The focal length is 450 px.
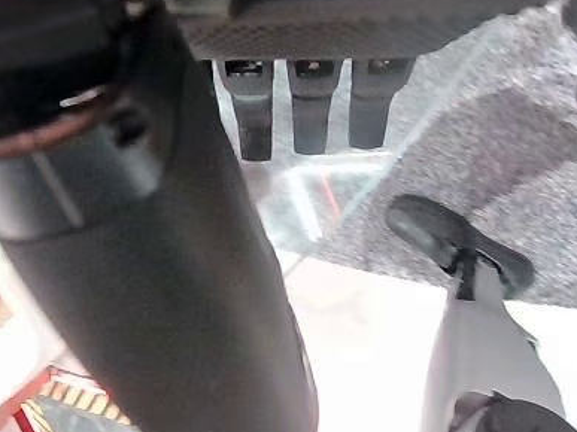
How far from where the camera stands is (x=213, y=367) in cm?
8.5

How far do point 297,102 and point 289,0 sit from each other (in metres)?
0.076

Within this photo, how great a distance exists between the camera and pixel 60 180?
0.061 meters

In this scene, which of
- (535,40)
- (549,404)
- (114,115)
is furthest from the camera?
(535,40)

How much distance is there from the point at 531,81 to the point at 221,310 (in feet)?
1.951

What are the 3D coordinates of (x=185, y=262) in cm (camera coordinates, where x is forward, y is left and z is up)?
(7.3, 1.7, -0.7)

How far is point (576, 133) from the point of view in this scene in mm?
556

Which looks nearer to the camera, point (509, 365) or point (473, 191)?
point (509, 365)

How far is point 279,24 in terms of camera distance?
0.067 metres

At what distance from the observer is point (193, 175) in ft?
0.226

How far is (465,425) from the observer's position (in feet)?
1.012

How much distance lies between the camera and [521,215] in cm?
61.7

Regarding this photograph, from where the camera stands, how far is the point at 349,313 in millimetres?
792

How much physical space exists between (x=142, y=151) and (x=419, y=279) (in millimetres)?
687

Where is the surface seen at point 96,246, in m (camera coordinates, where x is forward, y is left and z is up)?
(0.068, 0.030, -0.005)

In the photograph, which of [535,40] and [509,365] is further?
[535,40]

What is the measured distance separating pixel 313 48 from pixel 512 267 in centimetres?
62.5

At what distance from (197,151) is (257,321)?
0.119 ft

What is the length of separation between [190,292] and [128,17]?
0.044m

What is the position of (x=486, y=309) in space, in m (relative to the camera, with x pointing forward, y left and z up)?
(0.503, -0.212, -0.099)

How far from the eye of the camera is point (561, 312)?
647mm

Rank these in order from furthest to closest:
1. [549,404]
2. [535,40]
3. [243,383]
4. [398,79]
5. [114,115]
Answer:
[535,40], [549,404], [398,79], [243,383], [114,115]

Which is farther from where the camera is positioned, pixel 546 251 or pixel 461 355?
pixel 546 251
